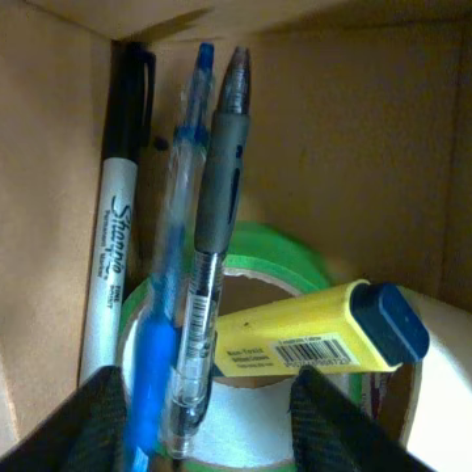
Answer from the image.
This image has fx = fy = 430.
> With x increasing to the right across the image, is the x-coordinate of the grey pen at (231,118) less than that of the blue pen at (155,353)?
no
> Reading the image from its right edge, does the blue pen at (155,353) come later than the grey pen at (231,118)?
yes
